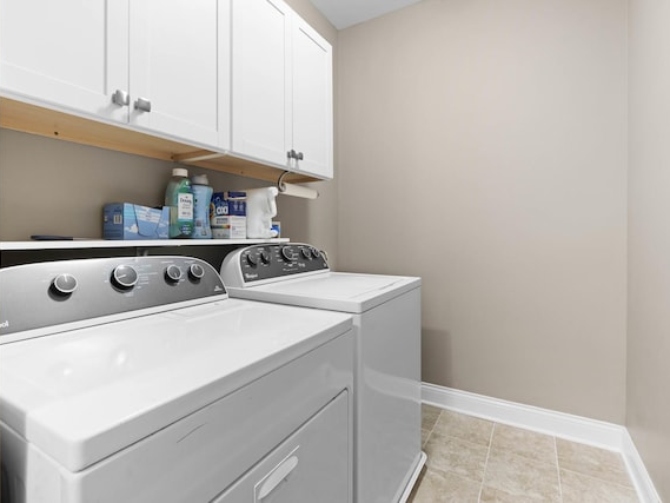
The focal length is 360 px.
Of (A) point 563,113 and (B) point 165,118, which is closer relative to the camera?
(B) point 165,118

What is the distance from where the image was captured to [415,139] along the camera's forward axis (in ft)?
8.01

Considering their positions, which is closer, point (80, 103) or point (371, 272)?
point (80, 103)

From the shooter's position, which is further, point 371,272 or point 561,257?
point 371,272

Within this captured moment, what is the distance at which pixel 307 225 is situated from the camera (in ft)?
7.90

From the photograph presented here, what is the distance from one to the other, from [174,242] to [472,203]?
5.83 ft

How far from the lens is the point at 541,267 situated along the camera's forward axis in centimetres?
207

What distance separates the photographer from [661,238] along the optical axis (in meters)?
1.42

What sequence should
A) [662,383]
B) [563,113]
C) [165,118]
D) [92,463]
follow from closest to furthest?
[92,463], [165,118], [662,383], [563,113]

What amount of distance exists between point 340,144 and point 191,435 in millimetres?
2479

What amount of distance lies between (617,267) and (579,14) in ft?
4.50

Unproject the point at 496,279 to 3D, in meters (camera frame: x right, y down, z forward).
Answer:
(0.99, 0.17, 2.20)

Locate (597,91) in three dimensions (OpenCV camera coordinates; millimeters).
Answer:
(1391, -849, 1914)

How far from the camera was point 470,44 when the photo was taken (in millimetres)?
2234

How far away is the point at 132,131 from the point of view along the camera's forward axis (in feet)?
3.53

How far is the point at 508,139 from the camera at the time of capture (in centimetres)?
214

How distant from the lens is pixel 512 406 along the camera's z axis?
214 cm

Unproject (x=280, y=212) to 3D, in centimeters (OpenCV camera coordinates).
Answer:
(-34, -24, 218)

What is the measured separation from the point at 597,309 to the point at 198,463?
2.14m

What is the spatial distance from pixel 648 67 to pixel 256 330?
6.41 feet

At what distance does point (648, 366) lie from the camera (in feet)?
5.08

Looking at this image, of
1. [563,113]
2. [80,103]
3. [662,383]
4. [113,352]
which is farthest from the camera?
[563,113]

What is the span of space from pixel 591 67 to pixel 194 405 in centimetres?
243
